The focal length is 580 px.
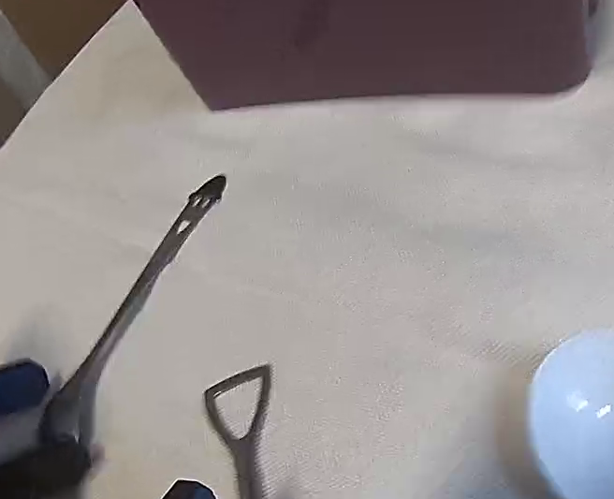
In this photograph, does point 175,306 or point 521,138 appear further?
point 175,306

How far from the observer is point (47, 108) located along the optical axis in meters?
0.400

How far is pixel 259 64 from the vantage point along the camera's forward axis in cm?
23.3

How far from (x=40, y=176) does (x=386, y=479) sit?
0.940ft

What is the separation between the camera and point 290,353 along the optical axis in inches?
6.58

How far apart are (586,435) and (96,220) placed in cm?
22.6

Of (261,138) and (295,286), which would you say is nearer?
(295,286)

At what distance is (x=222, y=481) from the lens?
15.1 centimetres

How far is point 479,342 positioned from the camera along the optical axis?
14.2cm

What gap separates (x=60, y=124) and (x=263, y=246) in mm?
241

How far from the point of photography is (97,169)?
0.292 m

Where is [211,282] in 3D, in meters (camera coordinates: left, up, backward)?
(0.034, -0.011, -0.200)

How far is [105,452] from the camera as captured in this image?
17.7 cm

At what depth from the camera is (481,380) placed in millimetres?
136

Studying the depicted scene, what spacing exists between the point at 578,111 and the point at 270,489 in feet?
0.508

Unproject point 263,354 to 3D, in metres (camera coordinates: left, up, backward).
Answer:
(0.014, -0.031, -0.171)

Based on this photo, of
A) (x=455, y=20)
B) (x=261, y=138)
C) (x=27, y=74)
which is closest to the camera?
(x=455, y=20)

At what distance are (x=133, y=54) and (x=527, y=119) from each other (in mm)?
291

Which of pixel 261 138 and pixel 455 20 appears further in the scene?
pixel 261 138

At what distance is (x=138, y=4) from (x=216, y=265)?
0.121 metres

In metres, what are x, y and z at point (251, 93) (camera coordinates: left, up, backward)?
(0.027, 0.069, -0.251)

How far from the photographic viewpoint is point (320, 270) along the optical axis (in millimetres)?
181

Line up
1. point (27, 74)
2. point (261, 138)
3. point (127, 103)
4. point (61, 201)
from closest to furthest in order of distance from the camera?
1. point (261, 138)
2. point (61, 201)
3. point (127, 103)
4. point (27, 74)
